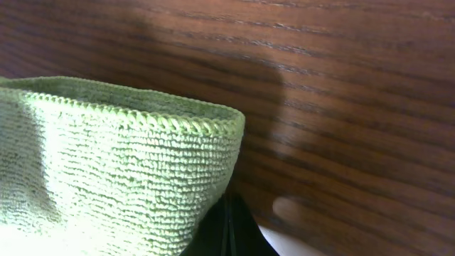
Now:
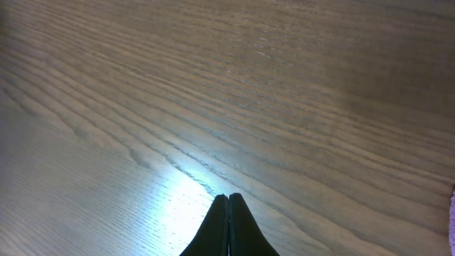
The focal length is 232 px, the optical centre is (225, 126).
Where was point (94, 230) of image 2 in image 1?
out of view
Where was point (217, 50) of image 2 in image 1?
[285, 21]
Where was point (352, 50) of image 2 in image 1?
out of view
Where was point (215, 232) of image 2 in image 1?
on the gripper
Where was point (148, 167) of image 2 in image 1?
out of view
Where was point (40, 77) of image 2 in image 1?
out of view
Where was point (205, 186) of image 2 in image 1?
out of view
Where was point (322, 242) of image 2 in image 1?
out of view
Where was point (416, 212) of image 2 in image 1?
out of view
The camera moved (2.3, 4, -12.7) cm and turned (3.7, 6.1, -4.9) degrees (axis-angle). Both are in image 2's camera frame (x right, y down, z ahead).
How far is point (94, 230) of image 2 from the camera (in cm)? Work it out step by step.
Match in image 1: out of view, so can't triangulate
Depth by eye ≈ 26.0 cm
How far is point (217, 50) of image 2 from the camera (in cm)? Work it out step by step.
Match in image 1: (285, 21)
Lens distortion: small
Corrected for the turn = (285, 21) rotated by (-3.7, -6.1, 4.9) degrees = (266, 45)
Parallax in x = 266 − 217 = 49 px
Pixels from centre = 266 − 225 = 41 px
Depth = (focal length × move right − pixels from centre × move ahead) ÷ parallax = (232 × 2.3 − 41 × (-12.7)) ÷ 49 = (533.6 − (-520.7)) ÷ 49 = 1054.3 ÷ 49 = 21.5 cm
